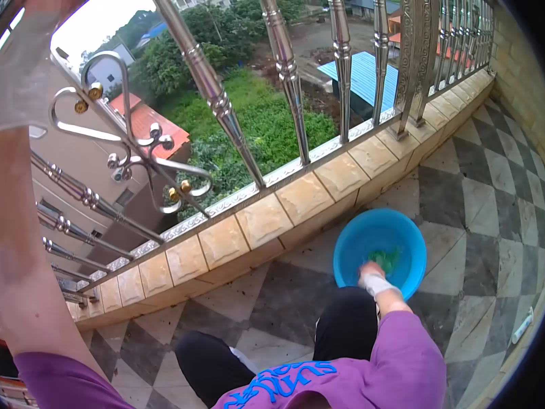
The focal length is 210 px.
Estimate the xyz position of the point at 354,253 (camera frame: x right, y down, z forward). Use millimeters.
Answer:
(281, 167, 661)

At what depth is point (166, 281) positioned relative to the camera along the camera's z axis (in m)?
0.630

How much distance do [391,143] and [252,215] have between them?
57.6cm

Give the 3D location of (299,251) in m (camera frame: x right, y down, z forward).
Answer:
(0.106, 0.177, 0.782)

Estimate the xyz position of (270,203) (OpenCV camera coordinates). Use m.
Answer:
(-0.008, -0.003, 0.680)

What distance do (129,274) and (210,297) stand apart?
348 millimetres

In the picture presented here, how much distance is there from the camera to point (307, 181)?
68.4 centimetres

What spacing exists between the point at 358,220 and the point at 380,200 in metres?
0.228

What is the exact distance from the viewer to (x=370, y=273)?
22.31 inches

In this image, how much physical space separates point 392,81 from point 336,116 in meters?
10.276

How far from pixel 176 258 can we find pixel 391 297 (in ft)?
2.199

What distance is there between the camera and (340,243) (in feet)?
2.158

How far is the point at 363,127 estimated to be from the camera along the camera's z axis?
58.0 cm

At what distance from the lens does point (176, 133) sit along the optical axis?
673.5 centimetres

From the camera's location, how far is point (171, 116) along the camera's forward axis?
9112 mm

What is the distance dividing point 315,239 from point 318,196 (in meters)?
0.205

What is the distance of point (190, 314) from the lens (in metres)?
0.734

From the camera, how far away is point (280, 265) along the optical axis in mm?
775
